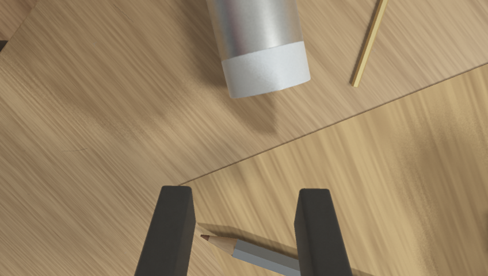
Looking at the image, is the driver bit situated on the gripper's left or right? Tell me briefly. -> Right, judging by the image.
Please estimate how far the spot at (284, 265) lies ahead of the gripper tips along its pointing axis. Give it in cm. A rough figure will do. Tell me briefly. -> The spot at (284, 265): 1 centimeter.
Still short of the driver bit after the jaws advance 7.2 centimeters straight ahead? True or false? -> False
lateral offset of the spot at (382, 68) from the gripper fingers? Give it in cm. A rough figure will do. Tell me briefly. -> Probably 6 centimeters right.
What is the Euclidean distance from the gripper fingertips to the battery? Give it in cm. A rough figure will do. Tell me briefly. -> Around 6 centimeters to the battery.
